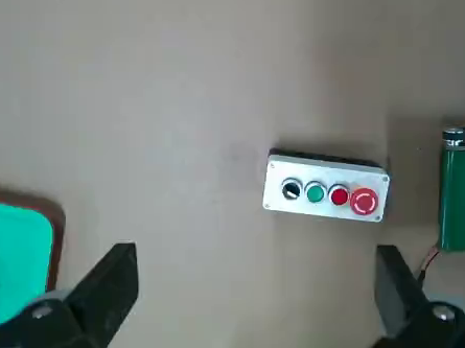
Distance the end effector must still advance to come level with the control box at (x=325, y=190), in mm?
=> 391
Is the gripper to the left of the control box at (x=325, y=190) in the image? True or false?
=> True.
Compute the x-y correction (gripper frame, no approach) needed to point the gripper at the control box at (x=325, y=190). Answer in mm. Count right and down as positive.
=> 63, 97
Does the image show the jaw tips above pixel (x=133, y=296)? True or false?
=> True.
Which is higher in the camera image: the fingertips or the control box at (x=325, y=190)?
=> The control box at (x=325, y=190).
